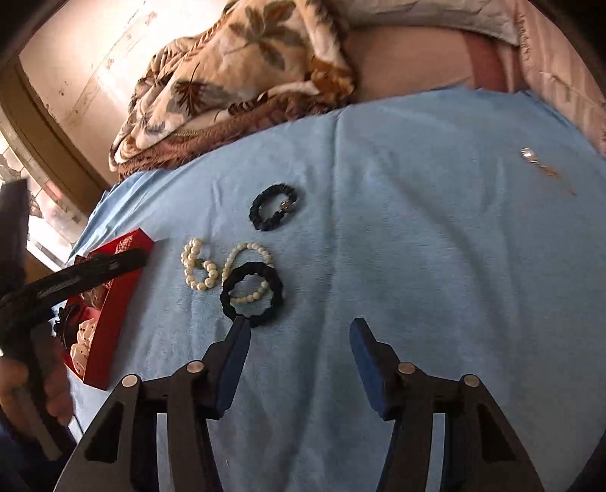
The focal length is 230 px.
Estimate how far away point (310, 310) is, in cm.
16.0
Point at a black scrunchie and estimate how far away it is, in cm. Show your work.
Location: (274, 190)
Endpoints: (254, 226), (290, 186)
Size in pixels = sqrt((290 - 254)**2 + (226 - 186)**2) = 54 px
True size ~ 5.7 cm
Depth = focal length * true size / size in pixels = 230 * 5.7 / 54 = 24.3 cm
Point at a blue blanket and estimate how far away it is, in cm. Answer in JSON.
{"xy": [470, 258], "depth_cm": 13.0}
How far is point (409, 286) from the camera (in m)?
0.140
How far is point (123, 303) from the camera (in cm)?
24.2
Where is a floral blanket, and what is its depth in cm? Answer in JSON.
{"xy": [270, 64], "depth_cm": 29.5}
